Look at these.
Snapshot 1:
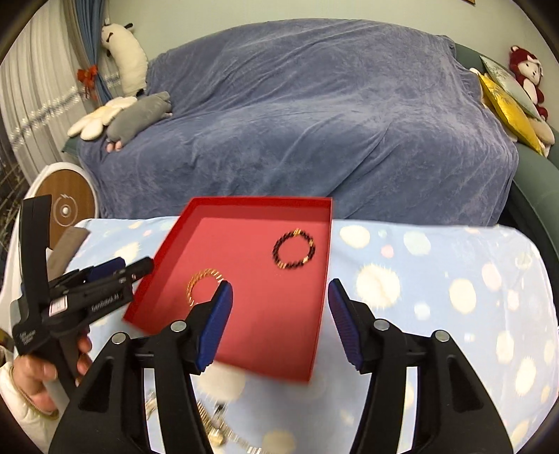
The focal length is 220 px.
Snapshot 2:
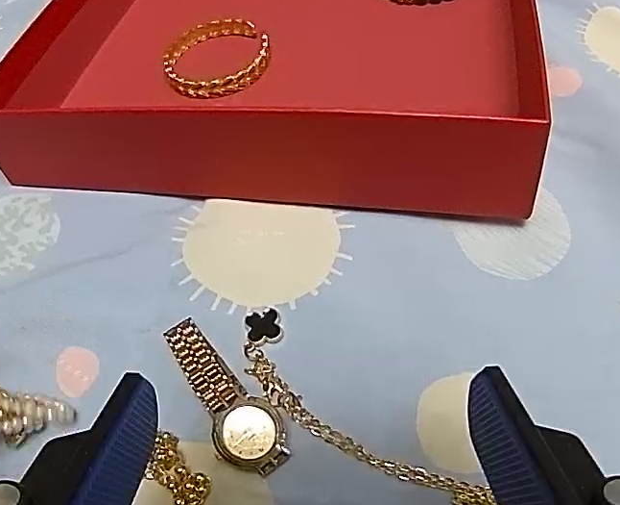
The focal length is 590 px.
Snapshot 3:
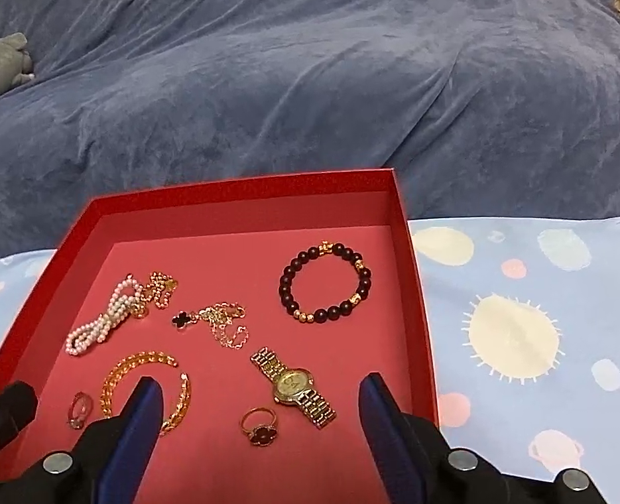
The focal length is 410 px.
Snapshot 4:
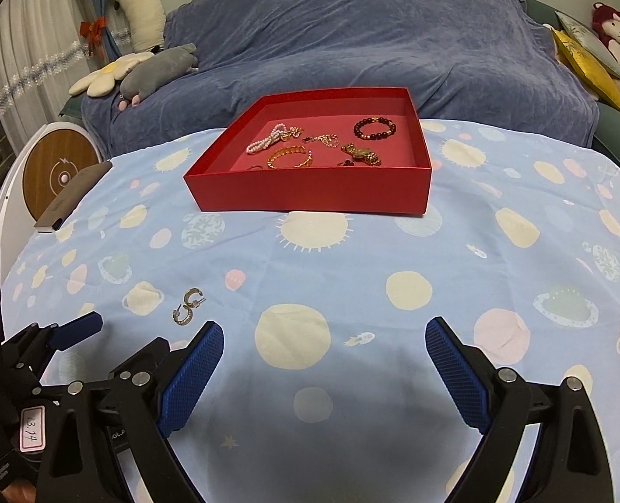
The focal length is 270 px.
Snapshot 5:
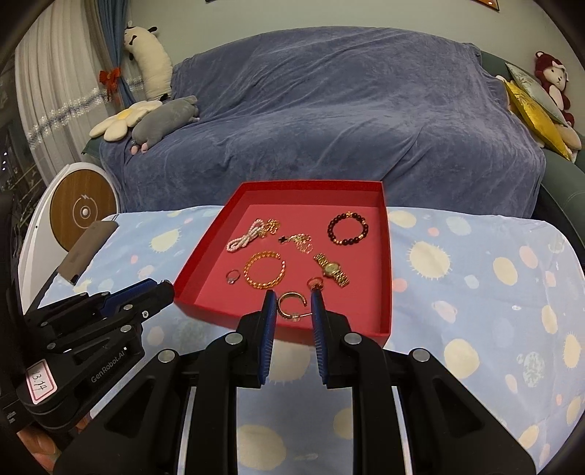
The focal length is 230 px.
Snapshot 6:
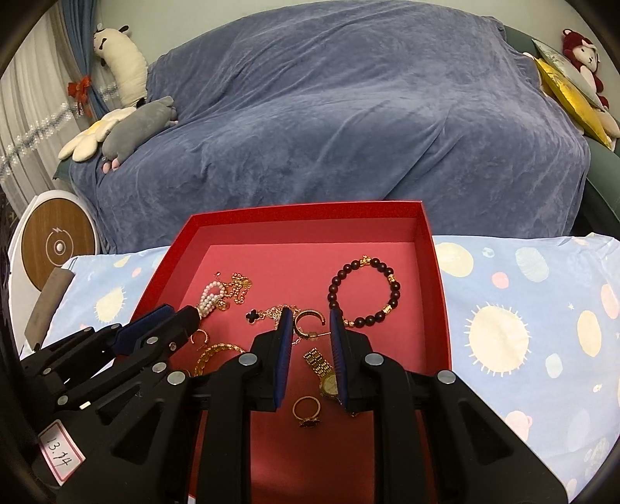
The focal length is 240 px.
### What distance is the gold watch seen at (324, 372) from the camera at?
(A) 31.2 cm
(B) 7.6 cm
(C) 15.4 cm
C

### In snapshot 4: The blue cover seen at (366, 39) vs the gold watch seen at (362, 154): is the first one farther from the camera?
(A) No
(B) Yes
B

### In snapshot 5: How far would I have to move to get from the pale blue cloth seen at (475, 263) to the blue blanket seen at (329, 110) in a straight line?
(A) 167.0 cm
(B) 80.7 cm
B

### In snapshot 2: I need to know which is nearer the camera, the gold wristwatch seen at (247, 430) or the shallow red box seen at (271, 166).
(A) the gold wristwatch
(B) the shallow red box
A

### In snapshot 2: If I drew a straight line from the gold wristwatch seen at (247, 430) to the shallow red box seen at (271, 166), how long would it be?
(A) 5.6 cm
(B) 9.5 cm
B

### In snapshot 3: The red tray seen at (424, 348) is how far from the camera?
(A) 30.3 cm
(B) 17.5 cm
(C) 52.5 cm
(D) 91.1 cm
B

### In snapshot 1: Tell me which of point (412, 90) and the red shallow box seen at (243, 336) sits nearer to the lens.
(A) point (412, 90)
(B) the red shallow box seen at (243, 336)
B

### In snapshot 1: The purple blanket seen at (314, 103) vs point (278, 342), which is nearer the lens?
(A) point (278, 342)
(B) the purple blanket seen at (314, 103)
A

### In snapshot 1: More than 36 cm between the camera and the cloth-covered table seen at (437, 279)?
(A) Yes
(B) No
B

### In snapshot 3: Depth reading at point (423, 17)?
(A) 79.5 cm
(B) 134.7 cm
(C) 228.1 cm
A

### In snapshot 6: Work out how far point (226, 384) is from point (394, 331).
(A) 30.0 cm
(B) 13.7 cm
B

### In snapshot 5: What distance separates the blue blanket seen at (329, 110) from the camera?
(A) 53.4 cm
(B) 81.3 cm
B

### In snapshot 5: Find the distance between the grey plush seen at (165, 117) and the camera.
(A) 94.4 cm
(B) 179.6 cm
A

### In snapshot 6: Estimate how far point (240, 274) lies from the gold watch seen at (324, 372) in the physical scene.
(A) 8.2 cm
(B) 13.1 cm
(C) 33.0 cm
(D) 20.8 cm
B

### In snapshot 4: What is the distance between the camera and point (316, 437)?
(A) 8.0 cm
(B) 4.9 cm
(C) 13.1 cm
C

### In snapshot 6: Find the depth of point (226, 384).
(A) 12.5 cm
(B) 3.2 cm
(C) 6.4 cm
C

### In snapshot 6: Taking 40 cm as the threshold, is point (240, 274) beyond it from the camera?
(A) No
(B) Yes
A

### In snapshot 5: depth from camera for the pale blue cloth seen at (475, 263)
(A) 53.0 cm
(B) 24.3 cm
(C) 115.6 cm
B

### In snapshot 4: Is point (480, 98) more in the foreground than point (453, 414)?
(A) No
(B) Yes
A

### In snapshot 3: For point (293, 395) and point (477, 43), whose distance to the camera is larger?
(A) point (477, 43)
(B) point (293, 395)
A

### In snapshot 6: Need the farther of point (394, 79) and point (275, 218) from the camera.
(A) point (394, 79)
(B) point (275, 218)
A

